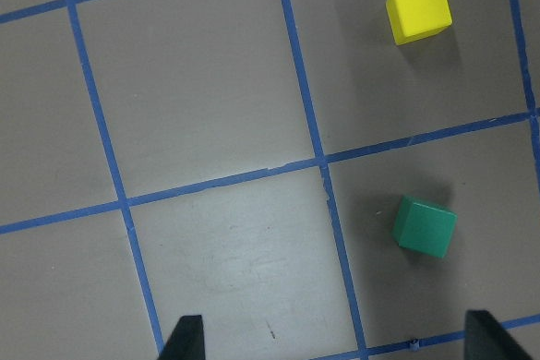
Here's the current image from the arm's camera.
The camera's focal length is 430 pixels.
What left/right and up/down correction puts the yellow cube at [417, 6] dead ahead of the jaws? Answer in a sentence.
Move 106 millimetres right and 190 millimetres up.
Please say whether the green cube at [423, 226] lies to the right of the robot's hand.
Yes.
The green cube at [423, 226]: how far in front of the fingers, along the direction the hand points? Answer in a sentence.
That'd be 290 millimetres.
What advance is still needed to bring the fingertips level with the yellow cube at [417, 6]? Tell me briefly.
Around 284 millimetres forward.
